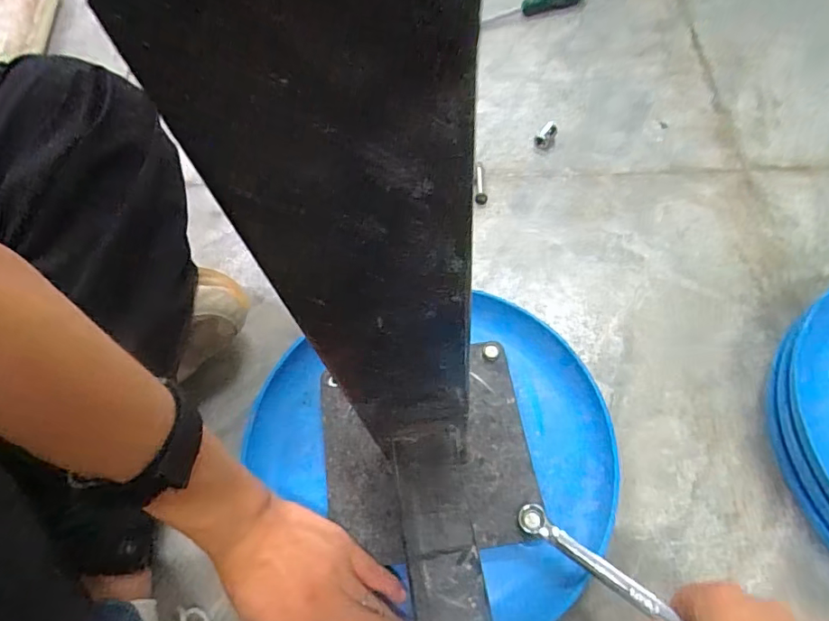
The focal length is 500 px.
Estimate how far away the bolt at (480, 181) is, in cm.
57.2
